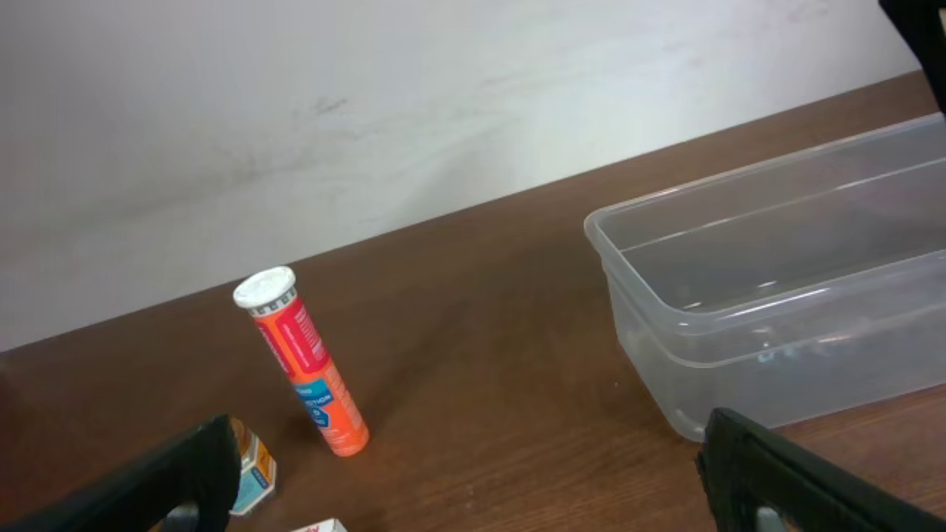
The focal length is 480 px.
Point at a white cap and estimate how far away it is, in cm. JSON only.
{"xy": [268, 282], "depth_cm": 26.4}
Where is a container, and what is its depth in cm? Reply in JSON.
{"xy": [773, 260], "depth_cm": 34.7}
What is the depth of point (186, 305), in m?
0.595
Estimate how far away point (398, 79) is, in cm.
55.2
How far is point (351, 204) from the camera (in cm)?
61.2
